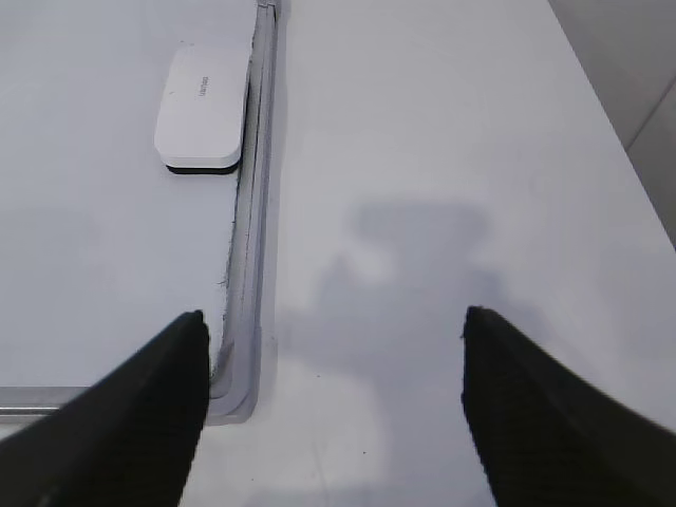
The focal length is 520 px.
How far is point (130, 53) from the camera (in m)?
0.481
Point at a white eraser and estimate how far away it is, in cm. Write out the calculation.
Pixel: (201, 118)
Opposite edges: (161, 105), (244, 113)
Size in the image = √((244 - 161)² + (113 - 105)²) = 83 px
Real size ≈ 6.3 cm
Distance = focal length × real size / size in the image = 520 × 6.3 / 83 = 39.5 cm
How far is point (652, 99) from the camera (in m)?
0.736
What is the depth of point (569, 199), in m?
0.408
